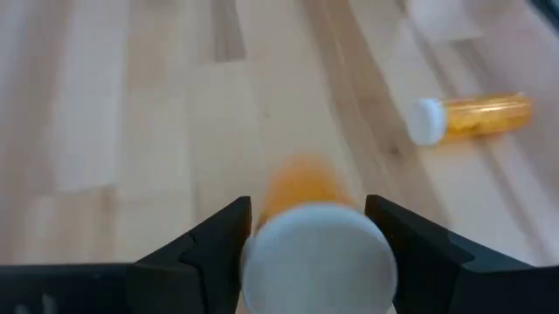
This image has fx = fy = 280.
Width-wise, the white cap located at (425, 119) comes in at 2.1 centimeters.
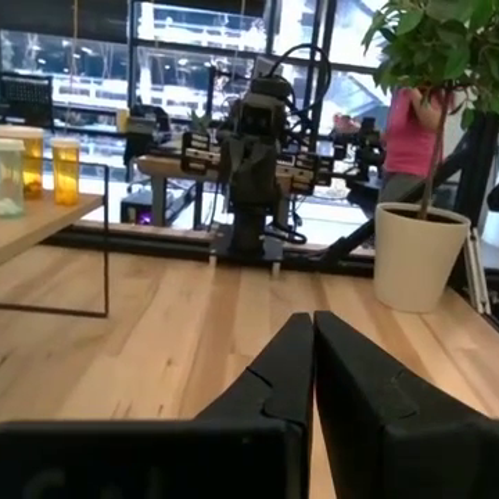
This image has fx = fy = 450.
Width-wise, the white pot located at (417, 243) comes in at 10.5 centimeters.
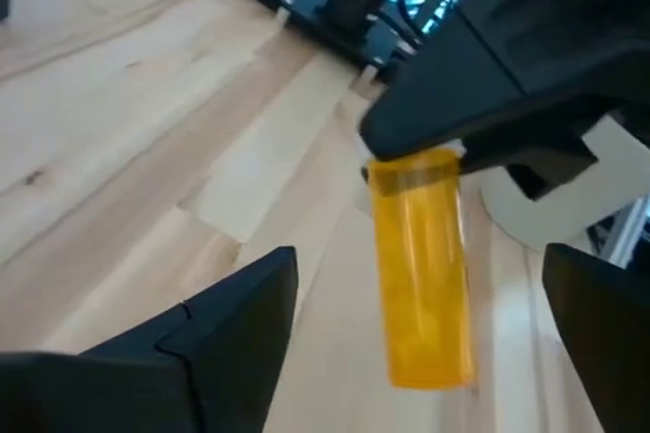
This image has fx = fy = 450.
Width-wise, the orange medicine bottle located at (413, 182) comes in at 2.0 centimeters.
